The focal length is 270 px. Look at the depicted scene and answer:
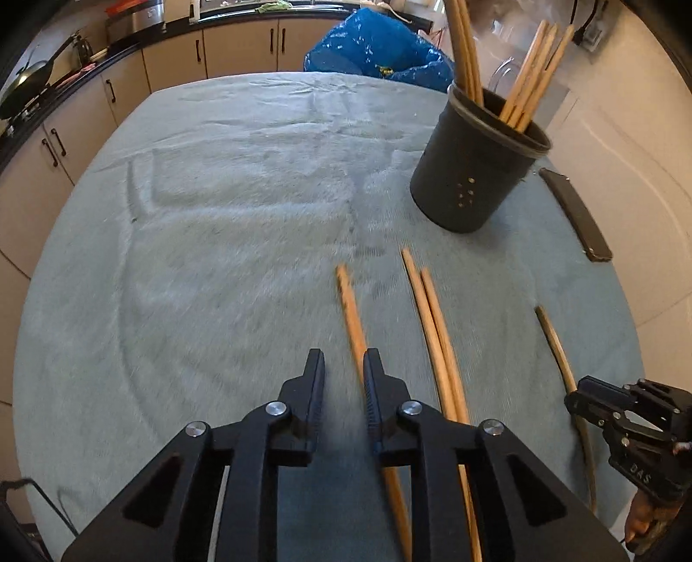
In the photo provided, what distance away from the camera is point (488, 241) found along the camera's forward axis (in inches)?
7.89

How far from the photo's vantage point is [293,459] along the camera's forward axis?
68 mm

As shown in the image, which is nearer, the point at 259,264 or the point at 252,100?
the point at 259,264

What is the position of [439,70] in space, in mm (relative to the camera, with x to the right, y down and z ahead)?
(194, -447, 382)

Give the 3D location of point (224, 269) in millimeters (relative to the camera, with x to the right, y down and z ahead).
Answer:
(-74, -11, 153)

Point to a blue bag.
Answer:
(381, 48)

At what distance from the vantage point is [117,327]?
0.401 ft

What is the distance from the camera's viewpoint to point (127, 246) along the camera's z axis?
5.80 inches

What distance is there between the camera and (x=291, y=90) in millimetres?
283

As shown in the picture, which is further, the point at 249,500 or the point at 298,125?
the point at 298,125

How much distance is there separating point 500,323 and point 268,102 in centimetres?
34.0

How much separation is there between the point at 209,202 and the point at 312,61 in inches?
20.48

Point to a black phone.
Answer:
(580, 216)

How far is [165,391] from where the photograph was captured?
114 mm

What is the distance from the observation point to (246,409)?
120mm

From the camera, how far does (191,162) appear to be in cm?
19.4

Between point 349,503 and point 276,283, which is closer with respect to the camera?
point 349,503

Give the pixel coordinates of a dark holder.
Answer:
(472,182)

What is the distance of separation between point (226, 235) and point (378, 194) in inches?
4.70

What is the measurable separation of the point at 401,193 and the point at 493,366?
0.494 ft
